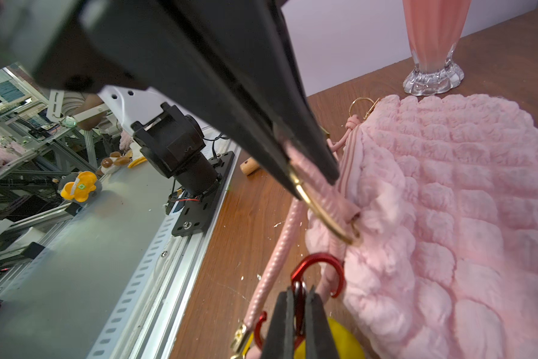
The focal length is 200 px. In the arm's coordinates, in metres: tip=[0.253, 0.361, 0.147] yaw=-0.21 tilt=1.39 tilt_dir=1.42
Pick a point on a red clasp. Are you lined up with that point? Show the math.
Red clasp: pixel (320, 257)
Spot straight below the gripper: (292, 297)
Offset right in the picture ≈ 0.016 m
Offset up in the picture ≈ 0.013 m
Picture right, in the arm's axes = (cos(yaw), sin(yaw)) = (cos(-0.21), sin(-0.21)) = (0.978, -0.208)
Picture up, in the arm's axes = (-sin(yaw), cos(yaw)) = (0.208, 0.978)
Move = offset right × picture right + offset up × picture up = 0.016 × (0.978, -0.208) + 0.013 × (0.208, 0.978) = (0.018, 0.009) m
Goal = tip + move = (0.253, 0.361) + (0.018, 0.009) = (0.271, 0.370) m
Distance to move = √(0.018² + 0.009²) = 0.02012 m
Lined up (within 0.02 m)? 0.02012 ≥ 0.02, so no
